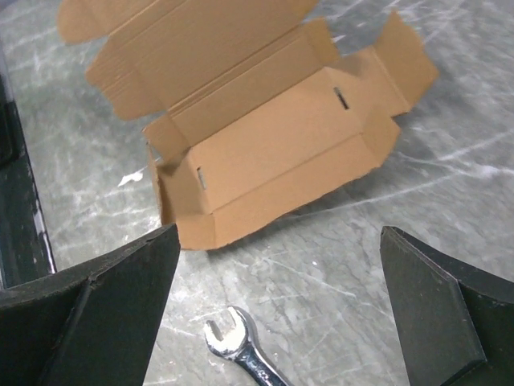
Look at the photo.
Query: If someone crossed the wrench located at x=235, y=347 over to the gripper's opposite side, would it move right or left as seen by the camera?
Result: right
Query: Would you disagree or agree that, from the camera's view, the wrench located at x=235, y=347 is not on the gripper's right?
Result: agree
